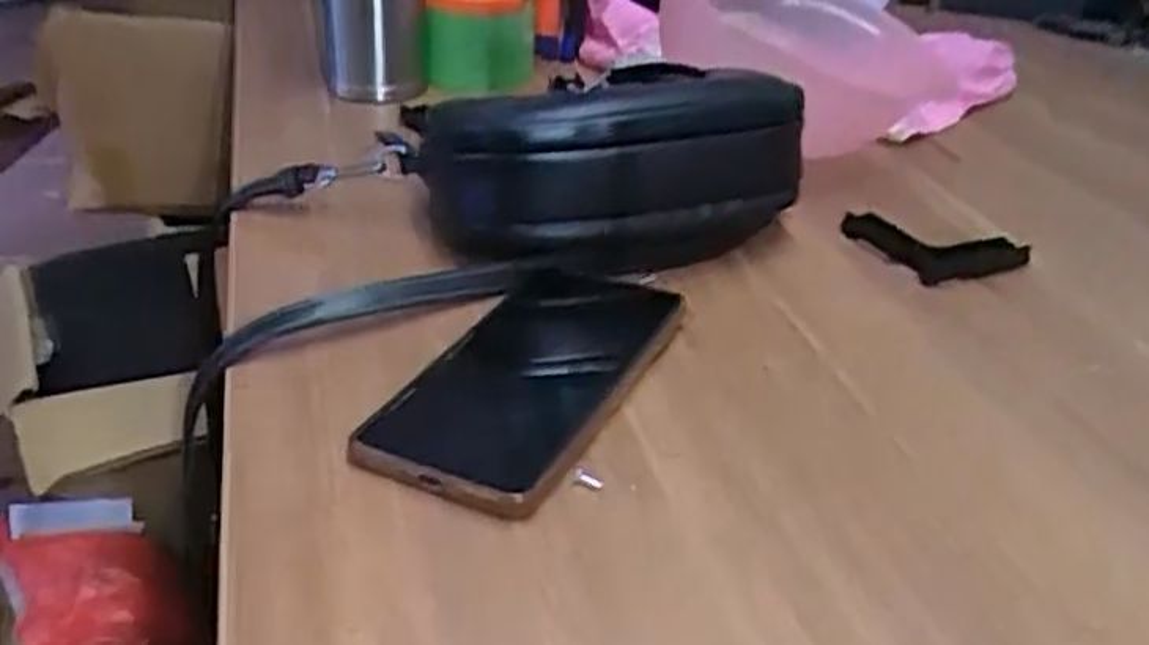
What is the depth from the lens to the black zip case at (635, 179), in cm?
54.2
